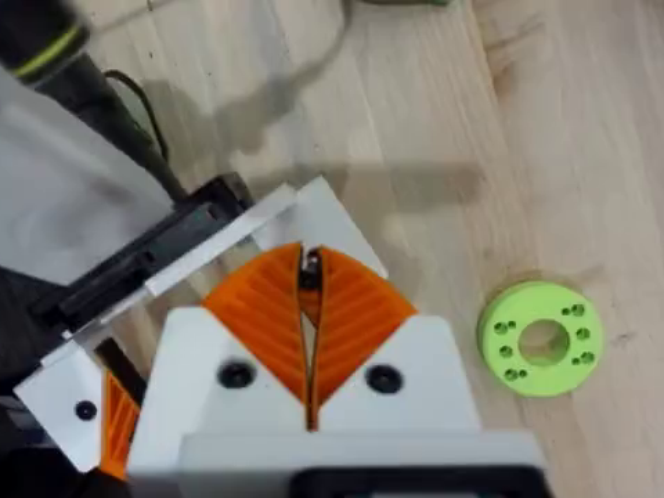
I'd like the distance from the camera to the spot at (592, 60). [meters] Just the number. 0.38
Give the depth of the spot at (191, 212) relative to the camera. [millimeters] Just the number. 191
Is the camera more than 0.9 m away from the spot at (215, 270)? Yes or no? no
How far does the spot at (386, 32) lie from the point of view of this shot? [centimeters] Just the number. 37
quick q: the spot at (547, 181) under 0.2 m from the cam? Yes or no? no
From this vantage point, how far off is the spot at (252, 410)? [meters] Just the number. 0.12
